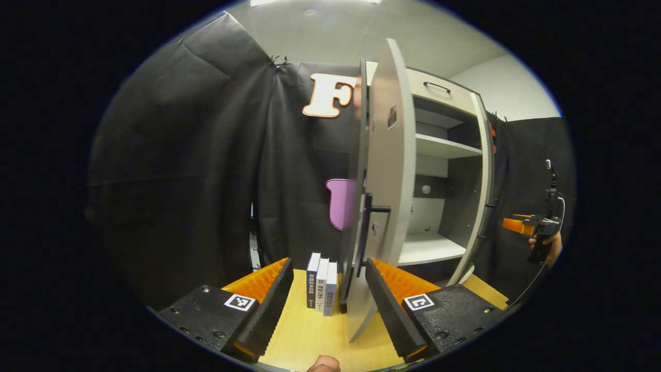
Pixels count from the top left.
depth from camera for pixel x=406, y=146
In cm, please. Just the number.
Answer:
16.1
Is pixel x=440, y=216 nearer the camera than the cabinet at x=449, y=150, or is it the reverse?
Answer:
cabinet at x=449, y=150
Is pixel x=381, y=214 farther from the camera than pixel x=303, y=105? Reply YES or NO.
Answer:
NO
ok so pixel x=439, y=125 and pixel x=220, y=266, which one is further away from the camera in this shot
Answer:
pixel x=439, y=125
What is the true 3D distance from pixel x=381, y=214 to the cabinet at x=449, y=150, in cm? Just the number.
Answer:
49.7
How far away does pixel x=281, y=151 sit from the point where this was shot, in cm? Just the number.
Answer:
71.8
